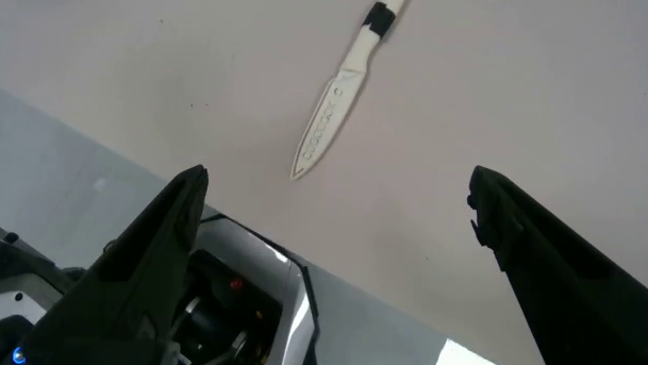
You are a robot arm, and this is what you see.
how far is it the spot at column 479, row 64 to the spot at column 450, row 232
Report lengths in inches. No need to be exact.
6 in
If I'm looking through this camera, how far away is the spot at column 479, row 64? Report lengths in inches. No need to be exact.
12 in
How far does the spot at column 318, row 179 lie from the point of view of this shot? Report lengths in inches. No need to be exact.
12 in
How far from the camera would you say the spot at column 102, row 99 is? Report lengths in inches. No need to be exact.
13 in
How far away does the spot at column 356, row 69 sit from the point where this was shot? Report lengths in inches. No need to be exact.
12 in
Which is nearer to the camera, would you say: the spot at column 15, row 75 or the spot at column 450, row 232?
The spot at column 450, row 232
